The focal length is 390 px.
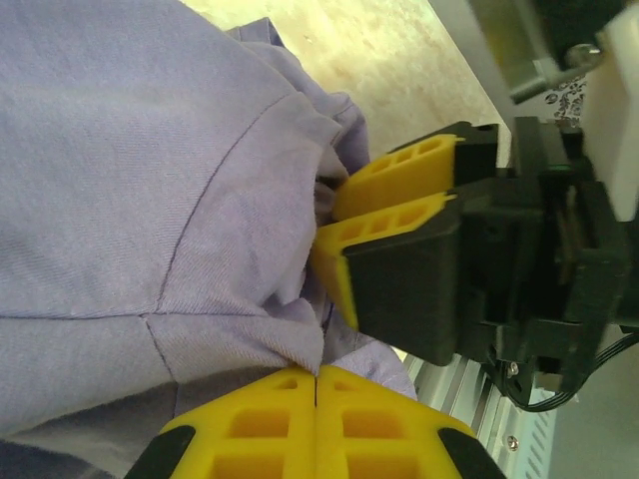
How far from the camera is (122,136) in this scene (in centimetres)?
10.0

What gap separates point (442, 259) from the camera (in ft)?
0.36

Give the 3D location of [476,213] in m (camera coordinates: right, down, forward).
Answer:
(0.044, -0.008, 0.105)

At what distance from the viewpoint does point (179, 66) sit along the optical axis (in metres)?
0.12

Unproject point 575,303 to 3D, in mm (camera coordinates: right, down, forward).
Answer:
(64, 15, 95)

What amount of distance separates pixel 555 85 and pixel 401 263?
60 mm

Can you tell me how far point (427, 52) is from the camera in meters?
0.43

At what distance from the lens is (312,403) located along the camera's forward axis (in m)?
0.07

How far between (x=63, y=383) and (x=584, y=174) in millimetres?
147

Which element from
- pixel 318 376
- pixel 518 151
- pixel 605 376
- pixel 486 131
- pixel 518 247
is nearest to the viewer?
pixel 318 376

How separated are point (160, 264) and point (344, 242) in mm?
61

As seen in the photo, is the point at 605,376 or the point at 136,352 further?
the point at 605,376

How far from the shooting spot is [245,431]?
72 mm

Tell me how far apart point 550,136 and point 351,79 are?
0.21m

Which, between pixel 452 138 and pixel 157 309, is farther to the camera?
pixel 452 138

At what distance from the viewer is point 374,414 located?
2.82 inches

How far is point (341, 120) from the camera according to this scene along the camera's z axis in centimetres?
19.2

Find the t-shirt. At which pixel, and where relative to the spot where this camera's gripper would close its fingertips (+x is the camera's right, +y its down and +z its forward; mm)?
(150,180), offset (-43, -50, 7)
